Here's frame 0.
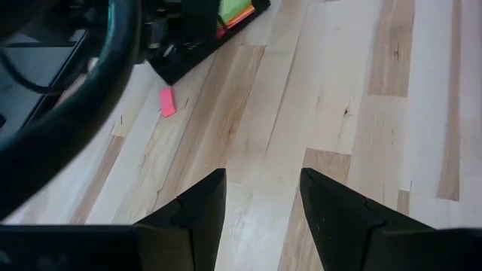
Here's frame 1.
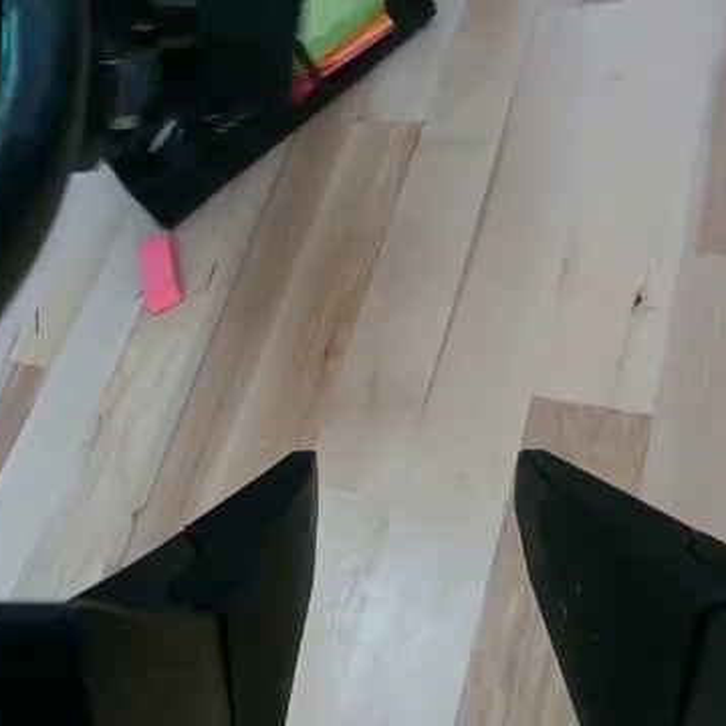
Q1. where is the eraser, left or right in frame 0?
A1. left

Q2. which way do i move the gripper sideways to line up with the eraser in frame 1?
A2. left

